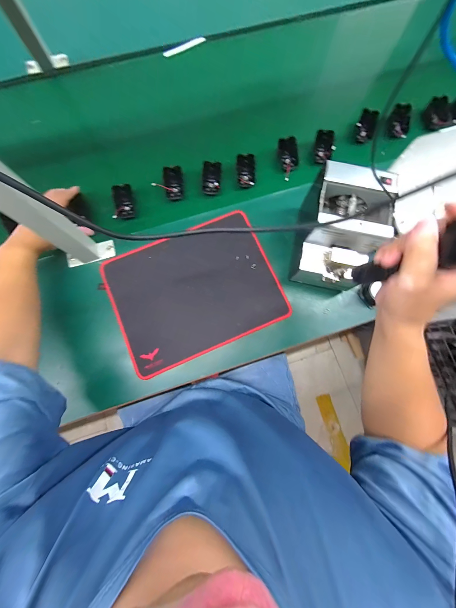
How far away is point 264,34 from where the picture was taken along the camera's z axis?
2.052 ft

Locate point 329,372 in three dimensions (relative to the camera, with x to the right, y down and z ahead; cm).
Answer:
(49.7, 33.4, 114.7)

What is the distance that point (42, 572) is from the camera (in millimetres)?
173

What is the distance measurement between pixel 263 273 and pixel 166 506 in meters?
0.417

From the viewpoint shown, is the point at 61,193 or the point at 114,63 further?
the point at 114,63

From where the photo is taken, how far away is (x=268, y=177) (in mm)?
560

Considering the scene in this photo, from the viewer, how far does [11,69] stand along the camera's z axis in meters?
0.730

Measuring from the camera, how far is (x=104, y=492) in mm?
250

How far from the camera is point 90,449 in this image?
1.002 ft

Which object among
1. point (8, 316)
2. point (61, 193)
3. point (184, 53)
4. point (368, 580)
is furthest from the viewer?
point (184, 53)

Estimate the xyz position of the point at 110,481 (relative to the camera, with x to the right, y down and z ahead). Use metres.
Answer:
(-0.133, 0.201, 0.266)

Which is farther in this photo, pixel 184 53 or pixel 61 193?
pixel 184 53

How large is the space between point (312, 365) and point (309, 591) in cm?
107.2

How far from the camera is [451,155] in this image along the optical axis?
1.541 ft

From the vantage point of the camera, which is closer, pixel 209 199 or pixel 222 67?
pixel 209 199

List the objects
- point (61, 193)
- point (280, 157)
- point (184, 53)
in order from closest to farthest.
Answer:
point (61, 193), point (280, 157), point (184, 53)

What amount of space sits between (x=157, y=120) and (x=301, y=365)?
44.83 inches

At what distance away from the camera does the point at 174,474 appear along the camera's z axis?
0.260 metres

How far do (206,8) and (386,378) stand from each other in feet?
3.660

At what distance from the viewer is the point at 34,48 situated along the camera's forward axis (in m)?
0.542

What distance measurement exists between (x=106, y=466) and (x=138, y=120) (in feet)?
2.737

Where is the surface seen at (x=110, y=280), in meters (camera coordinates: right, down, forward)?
(-0.247, -0.050, 0.493)

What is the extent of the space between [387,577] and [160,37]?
1247 mm
